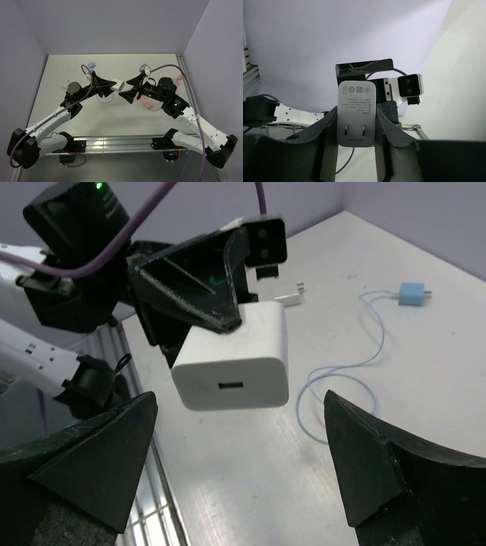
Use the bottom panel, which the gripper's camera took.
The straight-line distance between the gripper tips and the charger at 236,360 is 2.8 centimetres.
